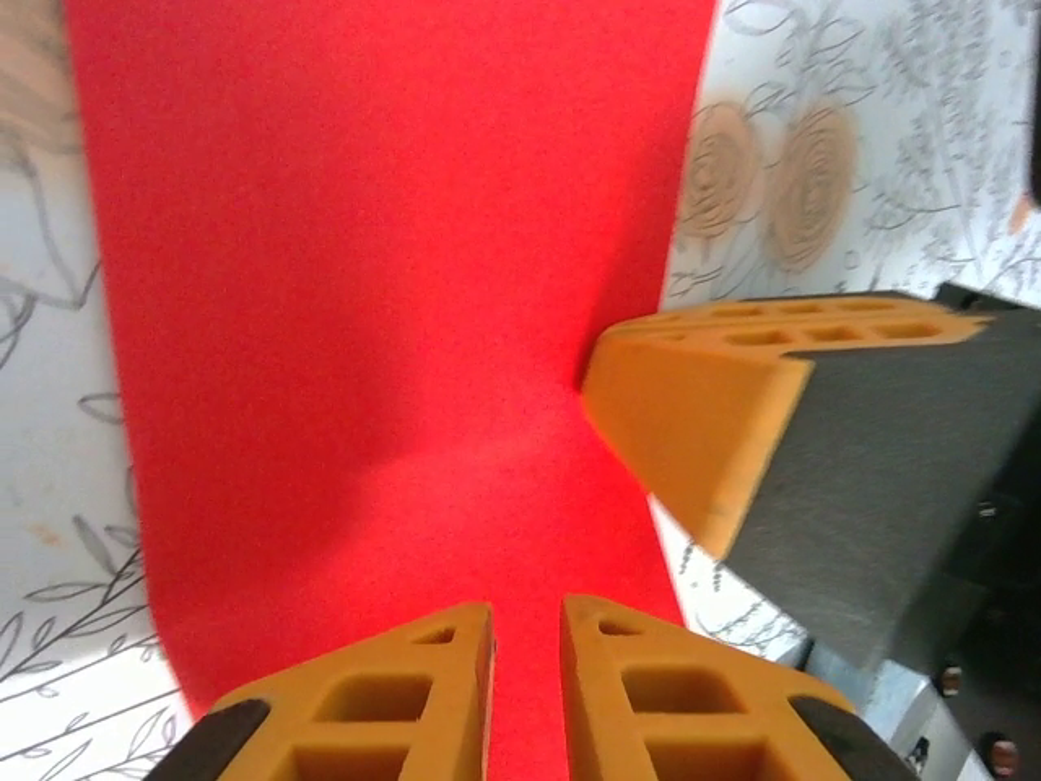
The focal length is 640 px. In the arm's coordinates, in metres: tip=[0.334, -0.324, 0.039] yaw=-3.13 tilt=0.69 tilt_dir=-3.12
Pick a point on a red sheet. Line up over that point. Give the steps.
Red sheet: pixel (381, 212)
Where the gripper would land: (428, 540)
Error right in the picture ≈ -0.003 m
Error up in the picture ≈ 0.057 m
Picture right, in the arm's axes = (cos(yaw), sin(yaw)) = (cos(-3.13), sin(-3.13)) = (-1.000, -0.012)
Picture up, in the arm's axes = (-sin(yaw), cos(yaw)) = (0.012, -1.000)
Move = error right × picture right + error up × picture up = -0.003 × (-1.000, -0.012) + 0.057 × (0.012, -1.000) = (0.004, -0.057) m
New position = tip + move = (0.334, -0.324) + (0.004, -0.057) = (0.338, -0.381) m
Length of the move = √(0.004² + (-0.057)²) = 0.057 m
Lined up to begin with (within 0.02 m)? 0.057 ≥ 0.02, so no
